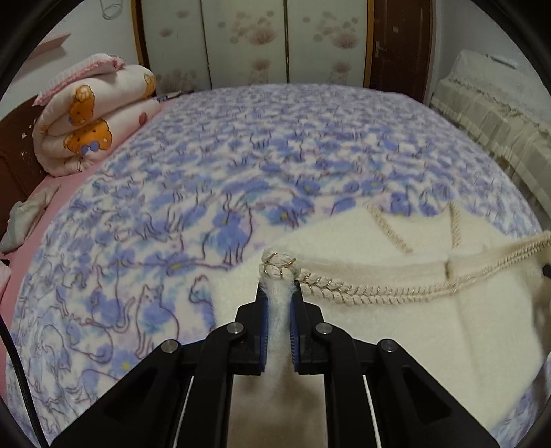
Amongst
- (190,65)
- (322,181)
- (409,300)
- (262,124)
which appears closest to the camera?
(409,300)

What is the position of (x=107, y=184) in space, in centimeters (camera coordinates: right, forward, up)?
(-43.1, 41.2, 12.8)

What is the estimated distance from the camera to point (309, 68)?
4.595 ft

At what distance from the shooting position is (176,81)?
1.482 metres

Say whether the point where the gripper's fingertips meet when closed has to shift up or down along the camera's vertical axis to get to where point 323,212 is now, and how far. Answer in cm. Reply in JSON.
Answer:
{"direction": "up", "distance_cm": 6.7}

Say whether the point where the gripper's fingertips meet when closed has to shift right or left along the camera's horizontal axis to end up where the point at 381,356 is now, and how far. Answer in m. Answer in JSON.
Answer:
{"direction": "right", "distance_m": 0.037}

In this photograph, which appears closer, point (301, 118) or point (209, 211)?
point (209, 211)

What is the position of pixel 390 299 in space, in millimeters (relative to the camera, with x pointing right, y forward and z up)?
(96, 151, -54)

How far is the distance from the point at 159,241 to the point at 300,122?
497mm

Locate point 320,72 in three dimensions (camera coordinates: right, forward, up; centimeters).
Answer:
(40.2, 142.0, 140.3)

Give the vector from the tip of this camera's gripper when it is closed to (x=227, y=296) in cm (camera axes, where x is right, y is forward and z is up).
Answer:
(-5.1, 9.1, -3.3)

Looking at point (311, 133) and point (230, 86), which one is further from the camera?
point (230, 86)

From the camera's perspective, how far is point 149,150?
0.512 m

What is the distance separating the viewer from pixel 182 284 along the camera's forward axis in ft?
0.808

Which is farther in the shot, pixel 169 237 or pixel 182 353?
pixel 169 237

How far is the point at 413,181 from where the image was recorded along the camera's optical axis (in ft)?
1.121

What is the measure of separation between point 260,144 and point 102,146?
65.3 centimetres

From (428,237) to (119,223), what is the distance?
532 millimetres

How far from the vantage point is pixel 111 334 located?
19.1cm

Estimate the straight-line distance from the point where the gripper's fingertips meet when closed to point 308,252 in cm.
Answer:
12.8

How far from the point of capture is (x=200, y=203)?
13.56 inches

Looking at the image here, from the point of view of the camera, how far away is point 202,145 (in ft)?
1.642

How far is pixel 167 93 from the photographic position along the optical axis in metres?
1.565

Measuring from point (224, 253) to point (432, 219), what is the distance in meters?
0.331

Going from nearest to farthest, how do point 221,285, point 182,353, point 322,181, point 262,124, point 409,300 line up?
point 182,353 < point 409,300 < point 221,285 < point 322,181 < point 262,124

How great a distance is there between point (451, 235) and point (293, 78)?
184.0 centimetres

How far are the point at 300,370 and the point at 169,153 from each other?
571 mm
